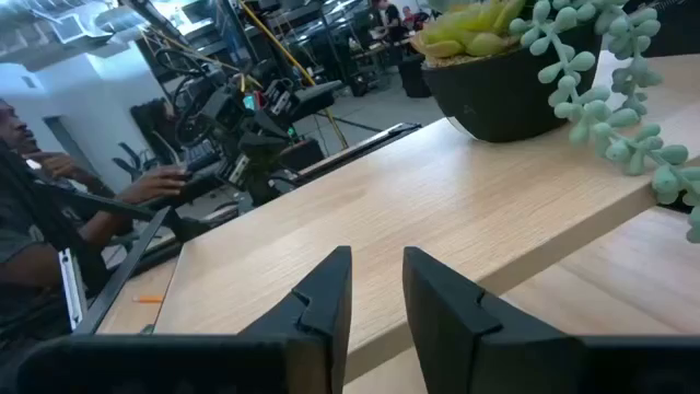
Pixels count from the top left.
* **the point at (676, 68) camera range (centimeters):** 22.8
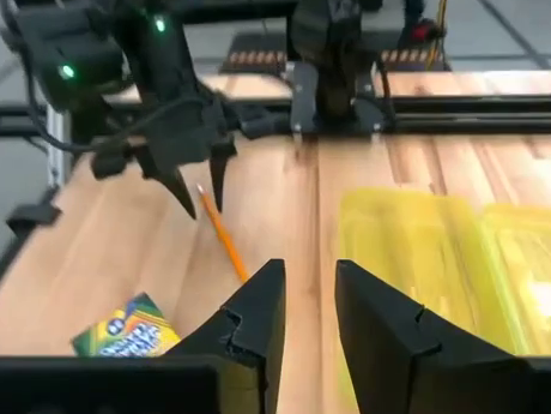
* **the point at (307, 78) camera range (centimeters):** 62.3
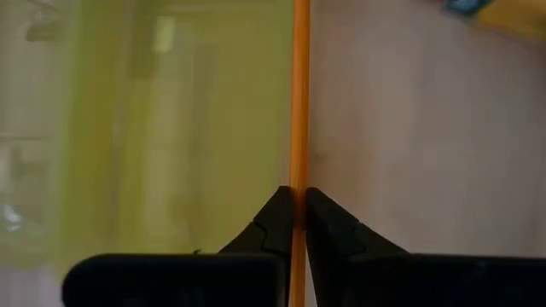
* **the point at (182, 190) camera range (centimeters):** 19.6
